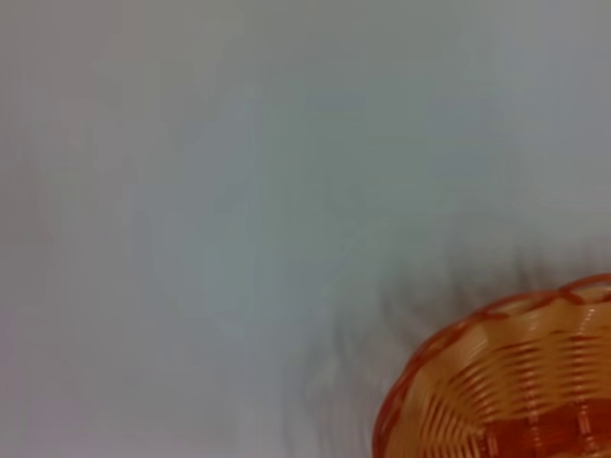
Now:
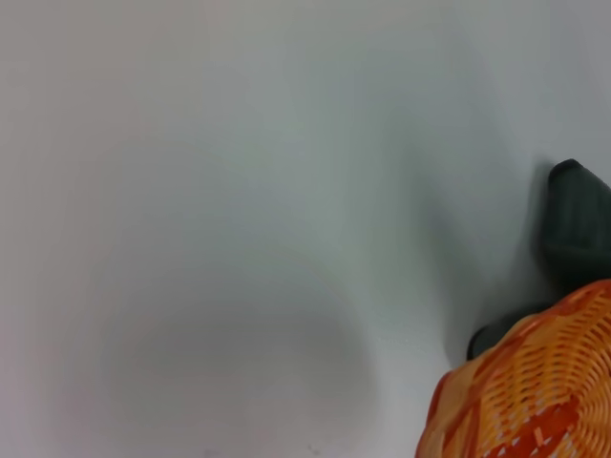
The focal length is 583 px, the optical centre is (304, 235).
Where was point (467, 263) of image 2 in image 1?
out of view
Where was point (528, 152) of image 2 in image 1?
out of view
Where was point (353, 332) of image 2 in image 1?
out of view
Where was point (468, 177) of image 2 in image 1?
out of view
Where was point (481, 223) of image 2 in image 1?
out of view
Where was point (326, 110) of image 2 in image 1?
out of view
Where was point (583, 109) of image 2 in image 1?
out of view
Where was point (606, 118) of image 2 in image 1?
out of view
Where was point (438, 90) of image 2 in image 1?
out of view
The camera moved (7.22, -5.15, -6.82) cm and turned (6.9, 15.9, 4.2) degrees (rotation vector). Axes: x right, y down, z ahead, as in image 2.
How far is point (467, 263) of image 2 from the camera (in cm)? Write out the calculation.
Match in image 1: out of view, so can't triangulate
Depth by eye ≈ 35.5 cm
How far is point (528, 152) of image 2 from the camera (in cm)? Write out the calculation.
Match in image 1: out of view, so can't triangulate
Depth by eye ≈ 37.0 cm
